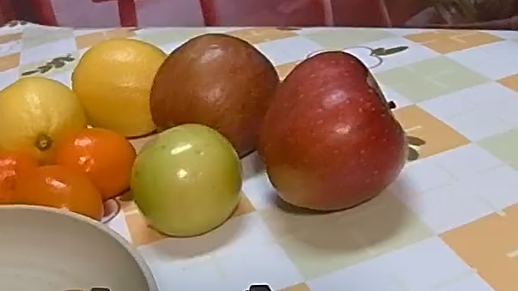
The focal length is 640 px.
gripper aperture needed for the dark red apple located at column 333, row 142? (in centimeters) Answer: 5.5
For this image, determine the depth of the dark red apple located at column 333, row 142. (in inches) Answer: 9.1
